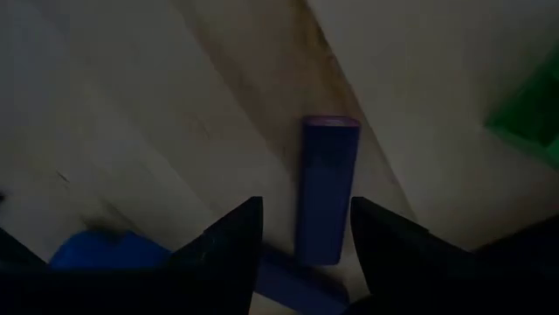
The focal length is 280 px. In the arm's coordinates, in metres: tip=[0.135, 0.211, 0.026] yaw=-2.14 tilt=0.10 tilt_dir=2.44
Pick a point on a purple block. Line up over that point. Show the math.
Purple block: pixel (325, 187)
Going straight down, the gripper lands at: (305, 178)
Error right in the image: about 0.009 m
Error up in the image: about -0.005 m
Image right, in the arm's axes = (cos(yaw), sin(yaw)) = (cos(-2.14), sin(-2.14)) = (-0.539, -0.842)
Image up, in the arm's axes = (-sin(yaw), cos(yaw)) = (0.842, -0.539)
Move = error right * image right + error up * image up = 0.009 * (-0.539, -0.842) + (-0.005) * (0.842, -0.539) = (-0.009, -0.005) m
New position = tip + move = (0.135, 0.211) + (-0.009, -0.005) = (0.126, 0.206) m
Length of the move = sqrt((-0.009)^2 + (-0.005)^2) = 0.010 m
Already lined up (within 0.02 m)? 0.010 < 0.02, so yes
